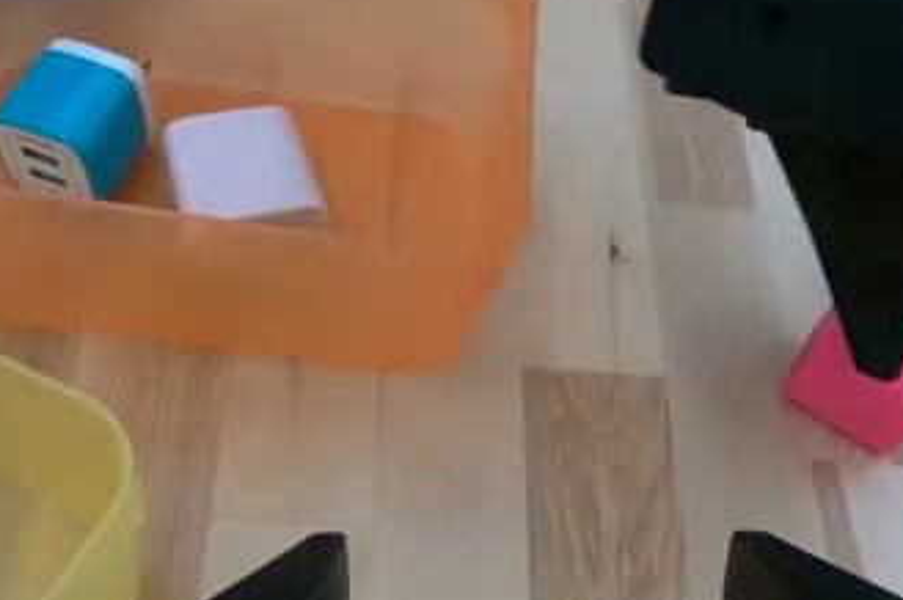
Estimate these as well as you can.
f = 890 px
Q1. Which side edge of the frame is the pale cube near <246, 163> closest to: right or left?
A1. Left

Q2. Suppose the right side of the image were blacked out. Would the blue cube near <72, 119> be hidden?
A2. No

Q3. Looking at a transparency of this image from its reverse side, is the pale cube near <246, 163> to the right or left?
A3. Right

